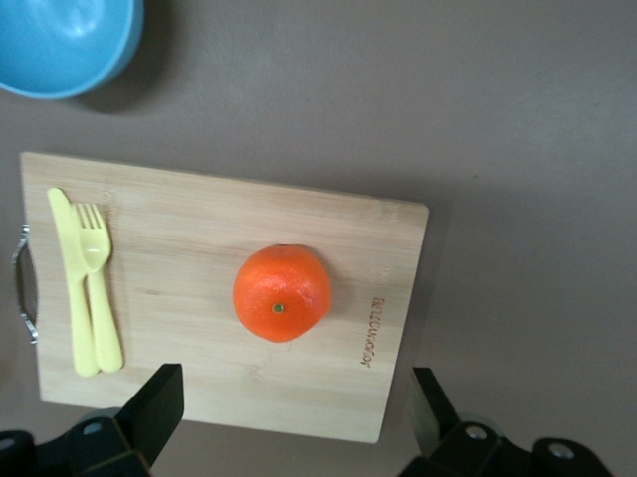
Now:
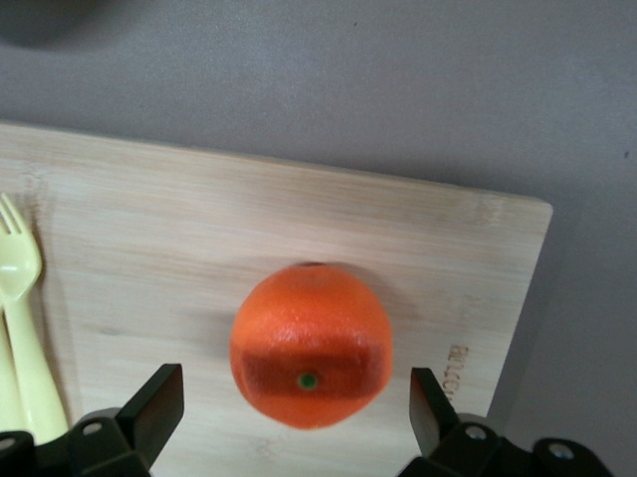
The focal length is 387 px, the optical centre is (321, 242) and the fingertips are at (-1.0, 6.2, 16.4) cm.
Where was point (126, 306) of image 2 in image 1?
[164, 275]
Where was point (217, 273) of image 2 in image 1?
[223, 253]
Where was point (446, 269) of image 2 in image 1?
[366, 248]
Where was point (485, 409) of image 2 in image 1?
[398, 340]
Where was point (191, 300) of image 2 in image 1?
[206, 270]
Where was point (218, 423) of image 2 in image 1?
[223, 355]
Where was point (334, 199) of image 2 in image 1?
[296, 205]
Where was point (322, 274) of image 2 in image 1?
[288, 250]
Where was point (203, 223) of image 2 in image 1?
[215, 220]
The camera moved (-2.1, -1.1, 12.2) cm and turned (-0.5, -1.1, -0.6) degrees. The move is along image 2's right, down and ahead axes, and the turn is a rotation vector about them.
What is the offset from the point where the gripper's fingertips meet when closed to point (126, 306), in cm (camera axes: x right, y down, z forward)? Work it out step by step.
In image 1: (164, 275)
Lens distortion: small
Without the rotation = (164, 275) rotated by (0.5, 1.1, 0.6) degrees = (172, 270)
Disparity in x = 172 - 126 = 46 px
Pixels from centre = 172 - 321 = -149 px
Depth = (focal length * move right - pixels from centre * move ahead) / disparity = (387 * (-2.1) - (-149) * 12.2) / 46 = (-812.7 - (-1817.8)) / 46 = 1005.1 / 46 = 21.9 cm
Right of the camera = (x - centre x) * depth / focal length = (126 - 321) * 21.9 / 387 = -11.0 cm
Down from the camera = (y - centre y) * depth / focal length = (306 - 242) * 21.9 / 387 = 3.6 cm
From the fingertips = (right, down, depth) - fingertips = (-11.0, 3.6, 21.9) - (-1.0, 6.2, 16.4) = (-10.0, -2.6, 5.5) cm
If I closed now, would that point be between the fingertips? no
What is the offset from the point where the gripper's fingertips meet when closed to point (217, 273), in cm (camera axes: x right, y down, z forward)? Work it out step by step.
In image 1: (223, 253)
Lens distortion: small
Without the rotation = (223, 253) rotated by (0.5, 1.1, 0.6) degrees = (231, 249)
Disparity in y = 249 - 273 = -24 px
Pixels from centre = 249 - 242 = 7 px
Depth = (focal length * move down - pixels from centre * move ahead) / disparity = (387 * (-1.1) - 7 * 12.2) / (-24) = (-425.7 - 85.4) / (-24) = -511.1 / (-24) = 21.3 cm
Right of the camera = (x - centre x) * depth / focal length = (217 - 321) * 21.3 / 387 = -5.7 cm
Down from the camera = (y - centre y) * depth / focal length = (273 - 242) * 21.3 / 387 = 1.7 cm
From the fingertips = (right, down, depth) - fingertips = (-5.7, 1.7, 21.3) - (-1.0, 6.2, 16.4) = (-4.7, -4.5, 4.9) cm
If I closed now, would that point be between the fingertips? no
